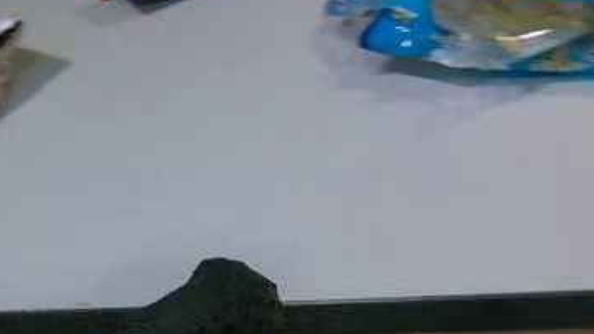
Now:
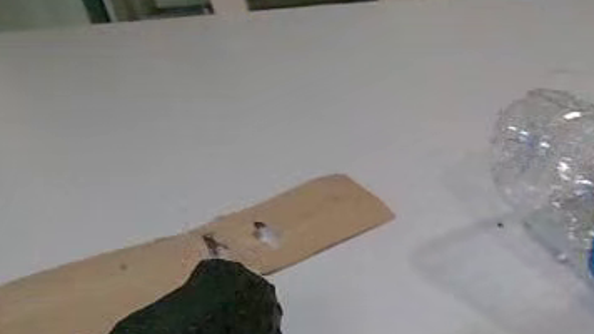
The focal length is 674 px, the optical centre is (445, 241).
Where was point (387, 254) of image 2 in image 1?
out of view
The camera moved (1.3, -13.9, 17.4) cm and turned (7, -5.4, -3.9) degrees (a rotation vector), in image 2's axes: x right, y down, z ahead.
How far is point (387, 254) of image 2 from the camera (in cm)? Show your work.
In image 1: out of view, so can't triangulate
Depth ~ 27.1 cm
